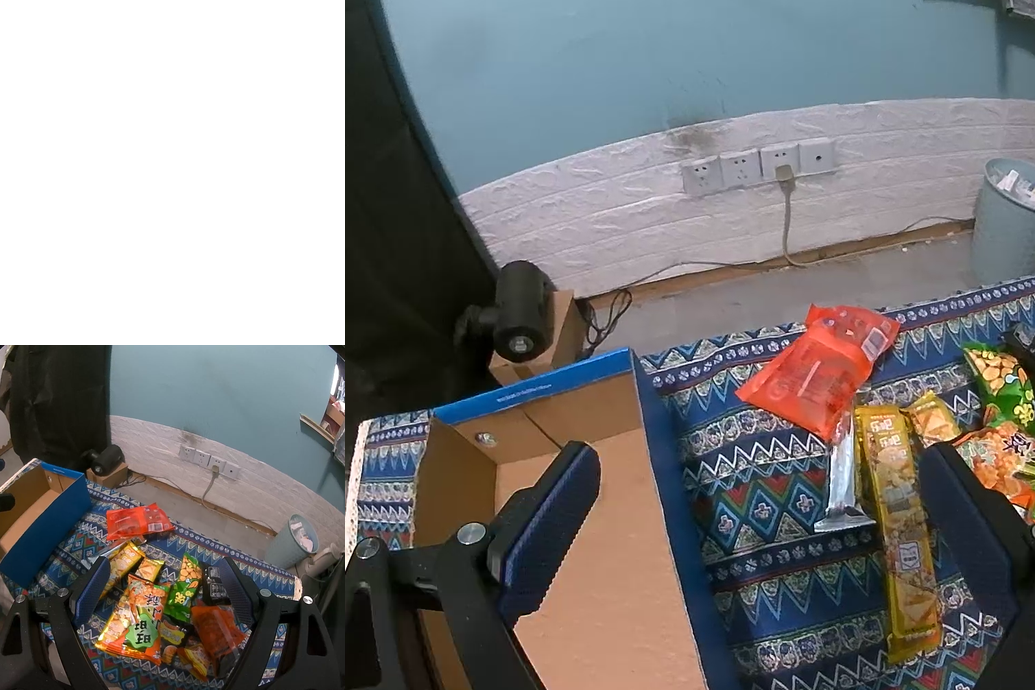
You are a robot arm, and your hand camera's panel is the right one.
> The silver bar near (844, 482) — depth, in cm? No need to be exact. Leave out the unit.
31
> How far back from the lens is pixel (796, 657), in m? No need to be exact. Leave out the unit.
0.24
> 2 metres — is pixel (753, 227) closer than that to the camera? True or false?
true
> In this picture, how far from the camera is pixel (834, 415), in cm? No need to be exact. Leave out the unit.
33
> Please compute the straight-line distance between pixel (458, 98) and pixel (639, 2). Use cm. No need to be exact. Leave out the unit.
40
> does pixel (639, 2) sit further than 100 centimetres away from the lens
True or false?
false
